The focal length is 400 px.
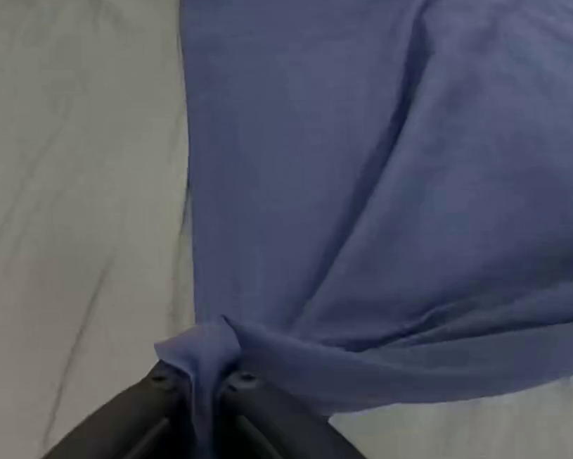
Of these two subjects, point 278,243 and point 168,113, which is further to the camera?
point 168,113

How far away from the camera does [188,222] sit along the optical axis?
21.0 cm

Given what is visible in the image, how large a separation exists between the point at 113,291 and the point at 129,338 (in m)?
0.028

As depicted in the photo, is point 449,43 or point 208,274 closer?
point 208,274

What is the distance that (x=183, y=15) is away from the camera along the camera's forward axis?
31.4 centimetres

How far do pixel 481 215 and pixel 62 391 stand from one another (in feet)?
0.767

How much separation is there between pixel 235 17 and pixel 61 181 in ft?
0.659

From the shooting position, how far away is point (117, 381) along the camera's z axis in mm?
169

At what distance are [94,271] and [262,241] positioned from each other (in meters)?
0.091

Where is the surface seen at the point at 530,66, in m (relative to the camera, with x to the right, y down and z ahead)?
(0.197, -0.118, 0.264)

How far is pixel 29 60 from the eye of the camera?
0.983ft

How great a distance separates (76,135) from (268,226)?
155 mm

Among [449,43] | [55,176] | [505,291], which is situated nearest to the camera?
[505,291]

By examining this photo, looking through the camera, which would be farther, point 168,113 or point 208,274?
point 168,113

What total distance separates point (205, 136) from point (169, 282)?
0.097m

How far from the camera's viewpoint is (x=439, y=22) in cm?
28.5

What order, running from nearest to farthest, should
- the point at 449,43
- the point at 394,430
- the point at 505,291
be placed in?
the point at 394,430, the point at 505,291, the point at 449,43

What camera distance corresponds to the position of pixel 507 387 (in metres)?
0.165

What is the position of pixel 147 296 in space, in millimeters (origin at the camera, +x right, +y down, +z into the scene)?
(-68, 35, 190)

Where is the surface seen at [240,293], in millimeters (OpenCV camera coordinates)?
(-22, 31, 190)

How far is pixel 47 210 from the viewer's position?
8.47 inches

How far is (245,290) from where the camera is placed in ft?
0.624

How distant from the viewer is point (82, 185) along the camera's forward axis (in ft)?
0.734
